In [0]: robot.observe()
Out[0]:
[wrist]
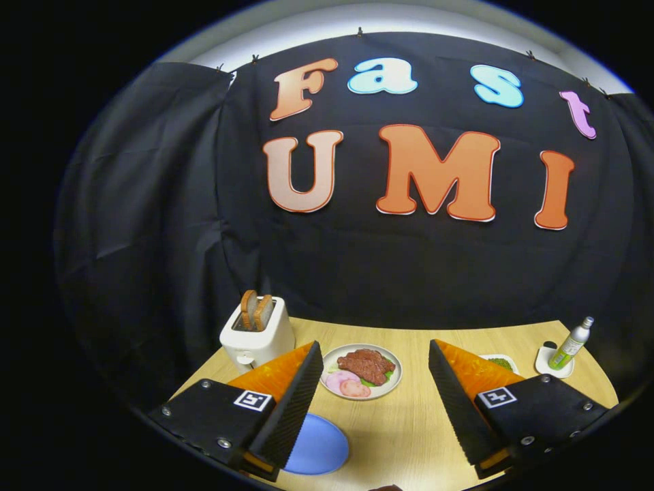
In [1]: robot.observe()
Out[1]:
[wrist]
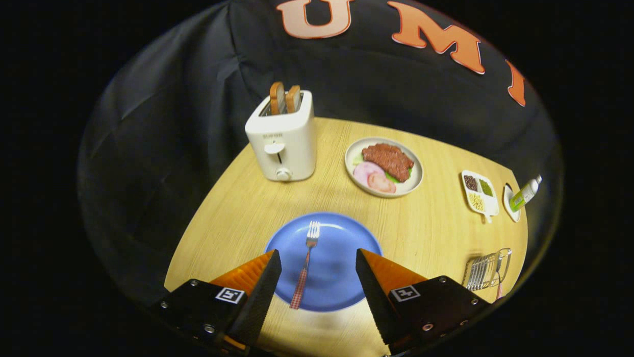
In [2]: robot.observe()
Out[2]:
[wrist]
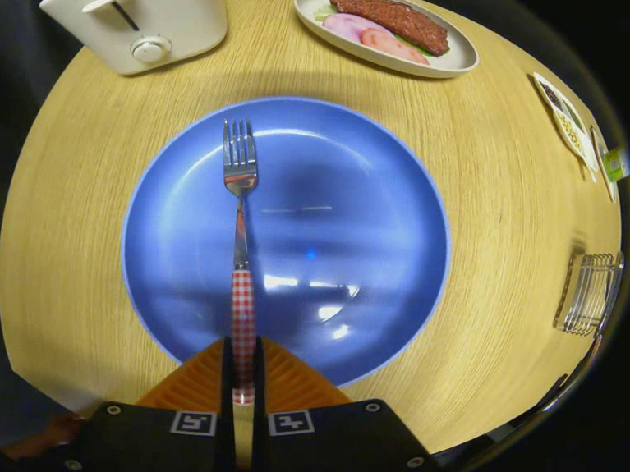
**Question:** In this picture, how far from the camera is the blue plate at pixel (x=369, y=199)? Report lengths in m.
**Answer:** 0.178

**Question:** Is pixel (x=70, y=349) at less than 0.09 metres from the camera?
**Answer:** no

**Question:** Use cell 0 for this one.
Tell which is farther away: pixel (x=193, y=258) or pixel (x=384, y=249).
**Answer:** pixel (x=193, y=258)

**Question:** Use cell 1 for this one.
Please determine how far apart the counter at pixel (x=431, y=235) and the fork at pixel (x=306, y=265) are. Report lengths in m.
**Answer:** 0.262

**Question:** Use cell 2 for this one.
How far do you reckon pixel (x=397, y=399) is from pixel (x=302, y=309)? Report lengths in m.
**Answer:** 0.134

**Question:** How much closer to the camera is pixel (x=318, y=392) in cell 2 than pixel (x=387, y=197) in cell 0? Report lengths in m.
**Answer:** 0.548

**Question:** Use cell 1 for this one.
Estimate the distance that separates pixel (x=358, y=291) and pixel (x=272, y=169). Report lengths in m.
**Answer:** 0.319

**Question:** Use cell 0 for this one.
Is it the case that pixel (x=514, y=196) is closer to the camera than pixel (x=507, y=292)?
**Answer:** yes

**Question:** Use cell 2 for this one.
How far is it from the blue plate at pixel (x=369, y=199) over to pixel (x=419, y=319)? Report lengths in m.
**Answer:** 0.096

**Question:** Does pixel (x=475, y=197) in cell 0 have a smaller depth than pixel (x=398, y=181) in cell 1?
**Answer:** no

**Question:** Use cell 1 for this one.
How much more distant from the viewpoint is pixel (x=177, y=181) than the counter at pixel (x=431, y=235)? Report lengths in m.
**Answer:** 0.311

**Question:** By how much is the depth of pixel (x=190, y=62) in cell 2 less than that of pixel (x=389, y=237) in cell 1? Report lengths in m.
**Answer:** 0.098

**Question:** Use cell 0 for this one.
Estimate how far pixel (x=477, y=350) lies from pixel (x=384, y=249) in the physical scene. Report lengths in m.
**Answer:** 0.459

